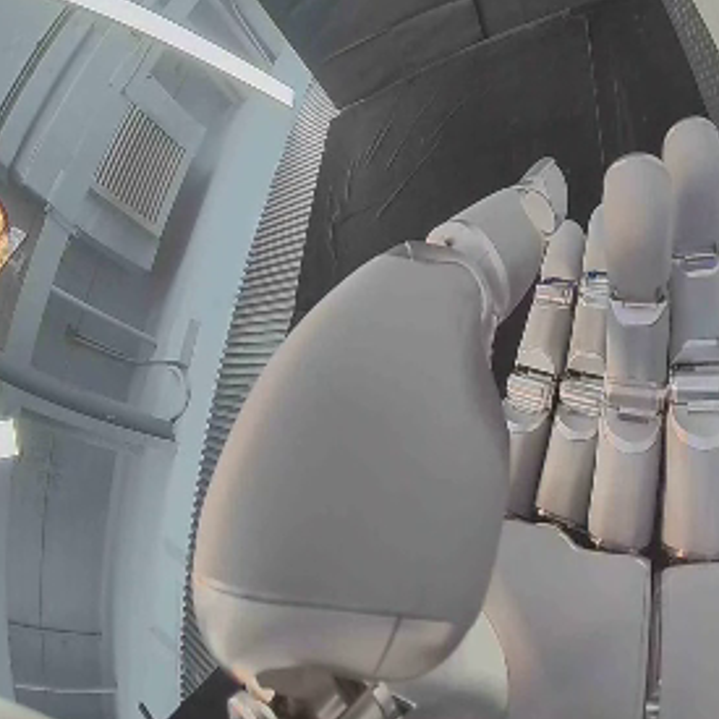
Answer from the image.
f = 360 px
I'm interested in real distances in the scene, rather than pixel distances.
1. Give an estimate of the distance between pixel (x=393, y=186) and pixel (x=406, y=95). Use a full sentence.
Measured in 3D, the distance from pixel (x=393, y=186) to pixel (x=406, y=95) is 32.4 centimetres.
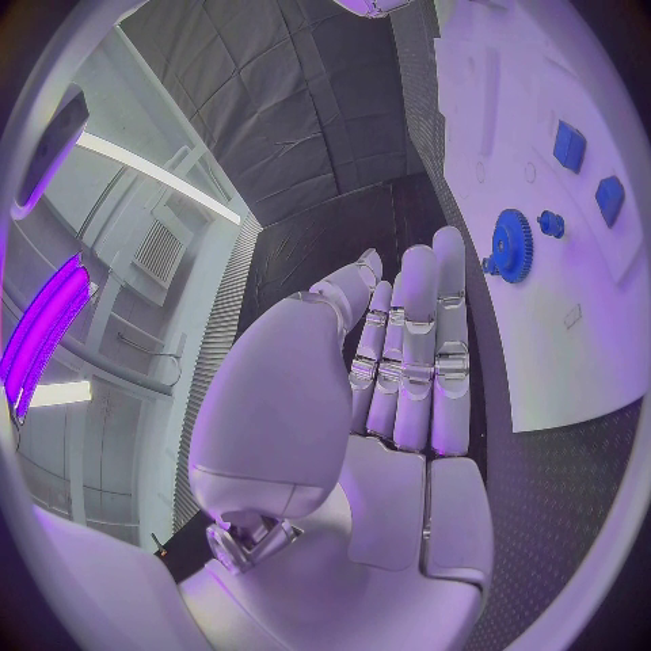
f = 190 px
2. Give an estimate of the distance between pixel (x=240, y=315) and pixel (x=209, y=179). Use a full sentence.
Measured in 3D, the distance from pixel (x=240, y=315) to pixel (x=209, y=179) is 211.9 centimetres.
